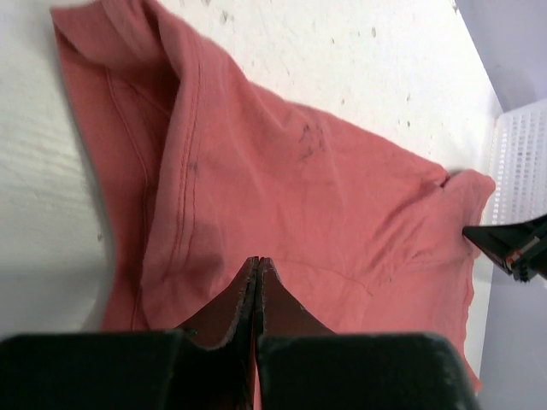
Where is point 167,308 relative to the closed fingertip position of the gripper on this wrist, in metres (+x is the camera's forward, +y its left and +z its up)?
(0.004, 0.043, -0.022)

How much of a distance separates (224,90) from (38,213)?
89mm

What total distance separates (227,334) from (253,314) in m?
0.02

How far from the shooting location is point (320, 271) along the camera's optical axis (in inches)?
9.65

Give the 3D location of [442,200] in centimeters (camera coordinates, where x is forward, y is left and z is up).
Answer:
(41.7, -20.6, 0.9)

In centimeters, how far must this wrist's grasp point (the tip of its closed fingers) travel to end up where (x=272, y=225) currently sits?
5.8

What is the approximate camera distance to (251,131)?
17.6cm

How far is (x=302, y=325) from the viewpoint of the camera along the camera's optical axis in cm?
7.7

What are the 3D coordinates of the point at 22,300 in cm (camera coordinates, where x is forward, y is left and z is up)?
(12.4, 9.6, -3.5)

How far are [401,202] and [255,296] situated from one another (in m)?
0.28

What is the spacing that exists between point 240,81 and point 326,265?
0.486ft

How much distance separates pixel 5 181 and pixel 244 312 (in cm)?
10.1

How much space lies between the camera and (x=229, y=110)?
154 mm

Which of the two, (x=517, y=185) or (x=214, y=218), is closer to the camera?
(x=214, y=218)

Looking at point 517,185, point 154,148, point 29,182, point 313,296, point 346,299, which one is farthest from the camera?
point 517,185

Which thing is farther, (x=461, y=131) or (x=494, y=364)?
(x=494, y=364)

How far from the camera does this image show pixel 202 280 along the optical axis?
0.521 ft

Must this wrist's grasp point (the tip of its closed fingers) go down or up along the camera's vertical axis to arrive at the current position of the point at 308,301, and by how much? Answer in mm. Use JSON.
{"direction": "down", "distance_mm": 42}

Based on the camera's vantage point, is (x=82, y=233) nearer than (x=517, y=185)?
Yes

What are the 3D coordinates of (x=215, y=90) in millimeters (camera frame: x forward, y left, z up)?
(139, 26, 49)

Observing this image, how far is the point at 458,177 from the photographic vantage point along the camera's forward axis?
455mm

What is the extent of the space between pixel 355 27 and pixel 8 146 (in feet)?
0.84

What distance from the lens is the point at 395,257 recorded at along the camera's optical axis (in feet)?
1.10

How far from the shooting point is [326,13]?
24.5cm

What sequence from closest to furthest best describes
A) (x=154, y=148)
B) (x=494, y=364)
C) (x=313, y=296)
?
(x=154, y=148)
(x=313, y=296)
(x=494, y=364)

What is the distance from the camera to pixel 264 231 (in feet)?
0.65

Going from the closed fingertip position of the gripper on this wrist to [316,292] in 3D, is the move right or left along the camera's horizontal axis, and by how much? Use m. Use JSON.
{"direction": "right", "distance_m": 0.036}
